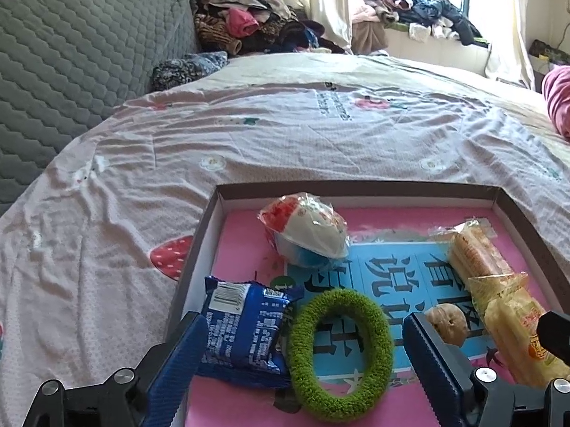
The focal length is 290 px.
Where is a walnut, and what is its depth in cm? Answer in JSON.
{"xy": [446, 324], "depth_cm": 16.1}
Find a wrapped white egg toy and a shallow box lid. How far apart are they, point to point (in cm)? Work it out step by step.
Wrapped white egg toy: at (307, 229), depth ≈ 20.1 cm
Shallow box lid: at (359, 189), depth ≈ 27.7 cm
Offset across the image ≈ 6.6 cm
Depth offset = 27.7 − 20.1 = 7.6 cm
Distance = √(offset across the image² + depth offset²) = √(6.6² + 7.6²) = 10.1 cm
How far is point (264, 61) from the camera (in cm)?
105.2
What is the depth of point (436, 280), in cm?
22.1
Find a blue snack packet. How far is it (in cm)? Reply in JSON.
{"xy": [244, 333], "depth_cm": 16.5}
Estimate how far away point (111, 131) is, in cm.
46.3
